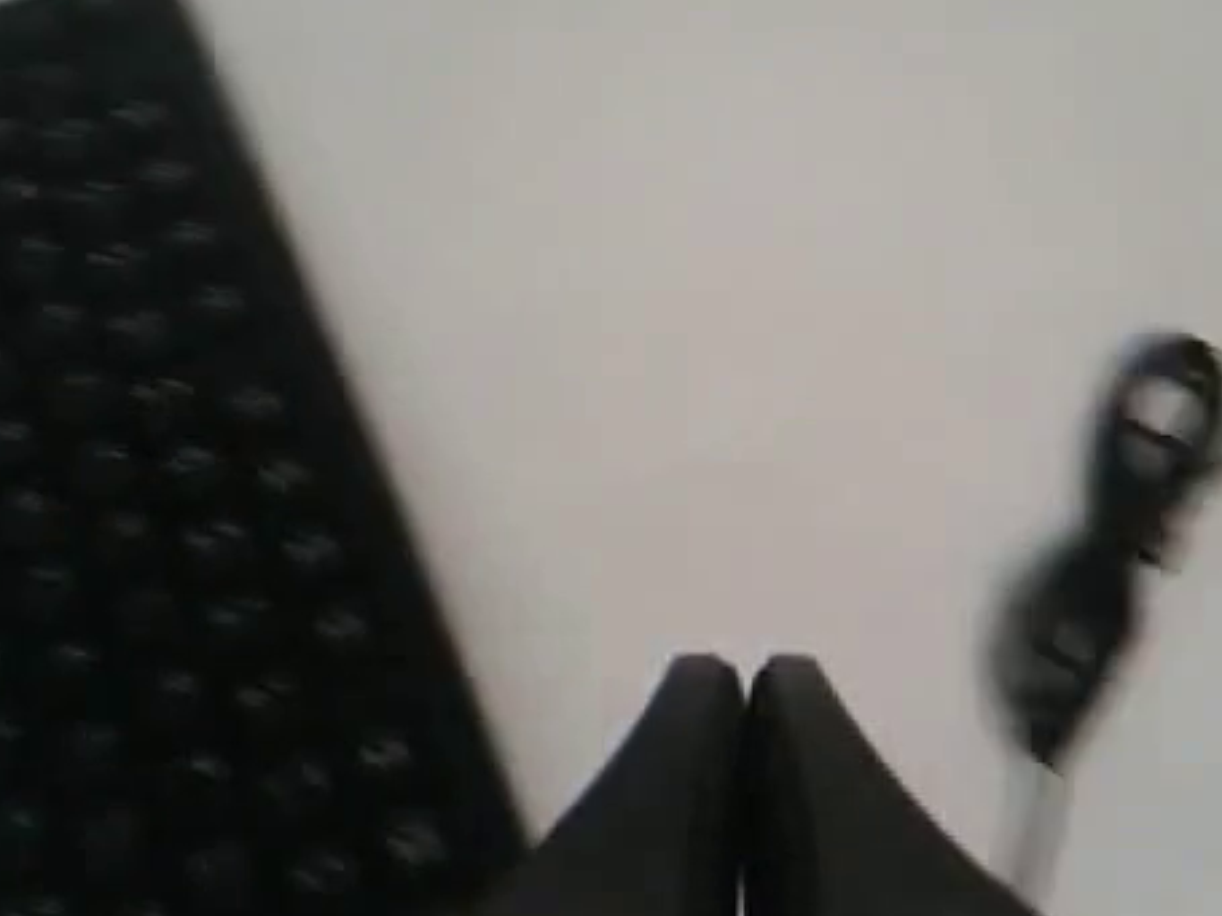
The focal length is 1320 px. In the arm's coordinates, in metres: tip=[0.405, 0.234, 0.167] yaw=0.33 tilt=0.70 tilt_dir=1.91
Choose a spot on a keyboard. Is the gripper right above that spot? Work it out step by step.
Keyboard: pixel (183, 766)
Spot straight below the gripper: (721, 886)
Offset right in the picture ≈ -0.112 m
Offset up in the picture ≈ 0.022 m
Picture right, in the arm's axes = (cos(yaw), sin(yaw)) = (cos(0.33), sin(0.33)) = (0.946, 0.324)
Picture up, in the arm's axes = (-sin(yaw), cos(yaw)) = (-0.324, 0.946)
Move = offset right * picture right + offset up * picture up = -0.112 * (0.946, 0.324) + 0.022 * (-0.324, 0.946) = (-0.113, -0.015) m
Target = tip + move = (0.405, 0.234) + (-0.113, -0.015) = (0.292, 0.219) m
Distance to move = sqrt((-0.113)^2 + (-0.015)^2) = 0.114 m
Lined up (within 0.02 m)? 0.114 >= 0.02, so no
